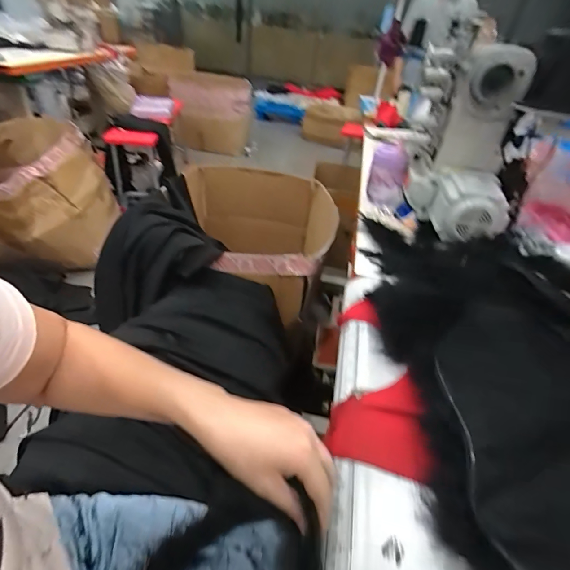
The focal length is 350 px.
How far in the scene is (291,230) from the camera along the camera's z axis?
1.599 meters

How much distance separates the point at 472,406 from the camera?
36.9 cm

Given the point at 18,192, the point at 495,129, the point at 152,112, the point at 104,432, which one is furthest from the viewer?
the point at 152,112

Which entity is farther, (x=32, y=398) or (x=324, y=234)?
(x=324, y=234)

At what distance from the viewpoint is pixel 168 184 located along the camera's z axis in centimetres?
126.5

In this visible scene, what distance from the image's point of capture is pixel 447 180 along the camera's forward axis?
670mm

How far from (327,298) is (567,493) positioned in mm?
1376

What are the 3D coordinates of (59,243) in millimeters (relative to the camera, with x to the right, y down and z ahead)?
(-996, -181, 1535)

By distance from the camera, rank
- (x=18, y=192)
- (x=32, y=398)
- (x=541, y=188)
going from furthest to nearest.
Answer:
(x=18, y=192), (x=541, y=188), (x=32, y=398)

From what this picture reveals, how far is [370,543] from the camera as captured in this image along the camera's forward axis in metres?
0.290

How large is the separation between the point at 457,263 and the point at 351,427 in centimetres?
31.8

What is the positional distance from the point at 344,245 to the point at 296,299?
0.928 m

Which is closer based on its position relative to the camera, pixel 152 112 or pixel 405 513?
pixel 405 513

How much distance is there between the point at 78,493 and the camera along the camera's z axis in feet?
1.512

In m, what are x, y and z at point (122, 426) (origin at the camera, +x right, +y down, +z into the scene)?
(-0.264, 0.229, 0.563)

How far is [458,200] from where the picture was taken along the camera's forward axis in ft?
2.050

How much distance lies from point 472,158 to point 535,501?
2.098ft

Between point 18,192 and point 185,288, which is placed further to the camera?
point 18,192

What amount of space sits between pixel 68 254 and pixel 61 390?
1446 mm

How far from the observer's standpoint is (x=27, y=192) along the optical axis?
4.392 ft

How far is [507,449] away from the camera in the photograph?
1.119 ft

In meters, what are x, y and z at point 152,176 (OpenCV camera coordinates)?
(-0.981, -0.808, 2.578)

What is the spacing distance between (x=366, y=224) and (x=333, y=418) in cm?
47.4
